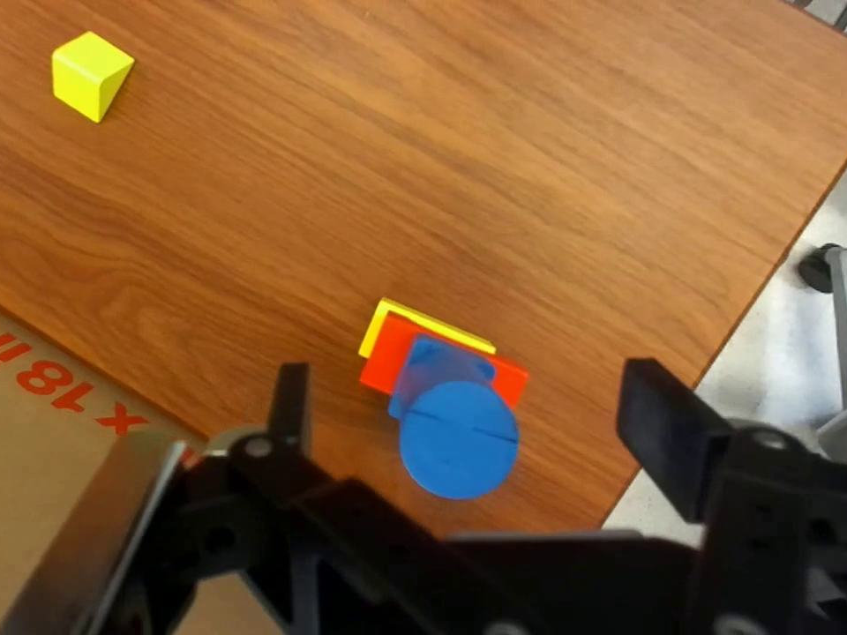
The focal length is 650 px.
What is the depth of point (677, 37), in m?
0.317
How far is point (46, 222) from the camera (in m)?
0.353
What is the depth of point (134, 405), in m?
0.376
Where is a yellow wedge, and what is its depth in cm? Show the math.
Pixel: (89, 74)
Opposite edges: (66, 103), (106, 40)
Size in the image = √((106 − 66)² + (103 − 40)²) = 75 px
Real size ≈ 3.9 cm
Distance = focal length × real size / size in the image = 650 × 3.9 / 75 = 33.8 cm
